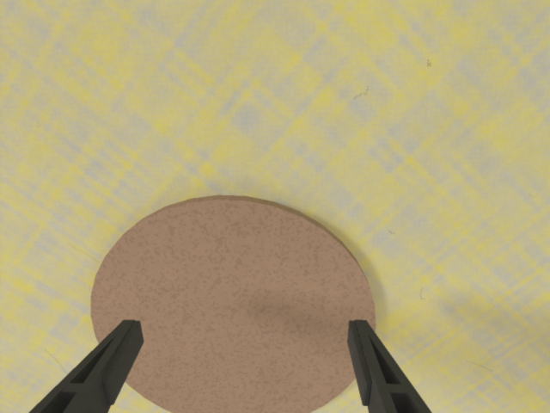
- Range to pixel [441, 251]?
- 11.8 centimeters
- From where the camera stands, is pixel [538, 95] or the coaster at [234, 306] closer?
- pixel [538, 95]
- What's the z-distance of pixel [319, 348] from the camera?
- 13.0 centimeters
